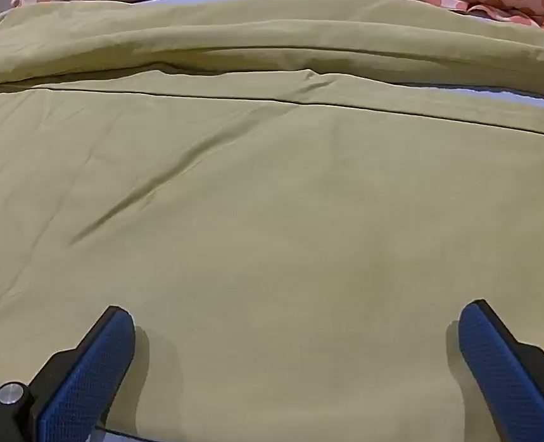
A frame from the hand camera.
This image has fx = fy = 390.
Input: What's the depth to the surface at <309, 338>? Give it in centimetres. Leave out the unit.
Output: 10.8
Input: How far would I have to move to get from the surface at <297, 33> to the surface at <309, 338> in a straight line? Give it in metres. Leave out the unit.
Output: 0.182
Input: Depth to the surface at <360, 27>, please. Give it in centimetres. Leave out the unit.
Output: 21.7
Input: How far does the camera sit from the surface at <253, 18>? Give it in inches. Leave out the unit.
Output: 9.8
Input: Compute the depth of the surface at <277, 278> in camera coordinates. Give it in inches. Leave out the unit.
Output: 4.8
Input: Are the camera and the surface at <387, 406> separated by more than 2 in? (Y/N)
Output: Y
